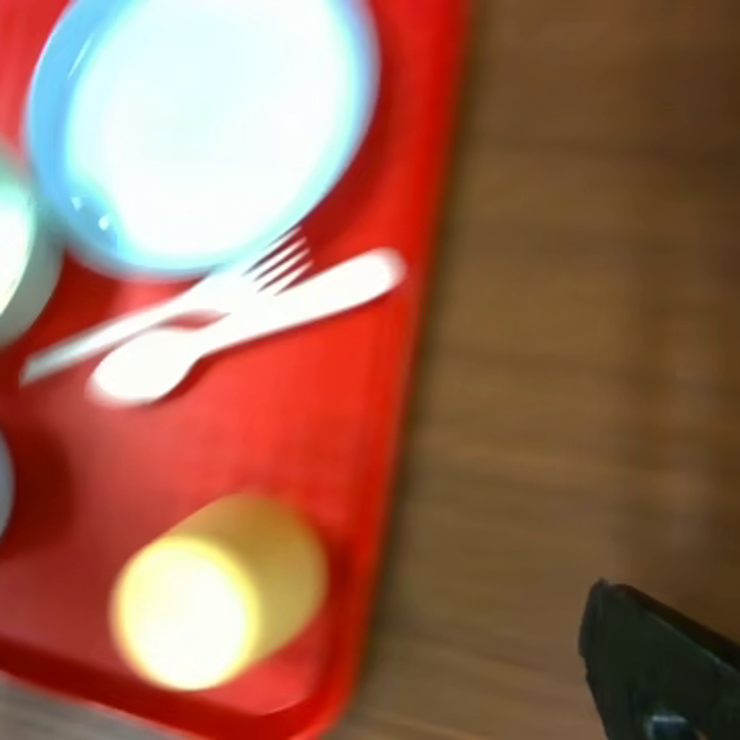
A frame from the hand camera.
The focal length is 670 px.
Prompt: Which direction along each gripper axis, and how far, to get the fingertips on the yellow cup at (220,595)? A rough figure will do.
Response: The TCP reaches the yellow cup at (220,595) after a tool-frame translation of 1 in left, 4 in down and 4 in forward.

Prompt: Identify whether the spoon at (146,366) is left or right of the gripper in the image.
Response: From what I can see, left.

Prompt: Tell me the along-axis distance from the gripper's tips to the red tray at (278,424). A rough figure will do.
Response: The red tray at (278,424) is 8 in ahead.

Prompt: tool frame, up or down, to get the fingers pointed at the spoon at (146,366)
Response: For pointing at the spoon at (146,366), the required vertical shift in the gripper's frame is down.

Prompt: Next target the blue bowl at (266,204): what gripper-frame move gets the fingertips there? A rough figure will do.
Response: To get to the blue bowl at (266,204): 0 in left, 0 in up and 11 in forward.

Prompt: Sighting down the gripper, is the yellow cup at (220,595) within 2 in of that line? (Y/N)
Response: N.

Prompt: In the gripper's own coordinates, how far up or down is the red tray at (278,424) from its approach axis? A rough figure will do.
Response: The up/down move of the end effector in its own frame that lines it up with the red tray at (278,424) is 4 in down.

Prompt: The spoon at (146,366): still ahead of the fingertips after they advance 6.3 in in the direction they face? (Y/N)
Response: Y.

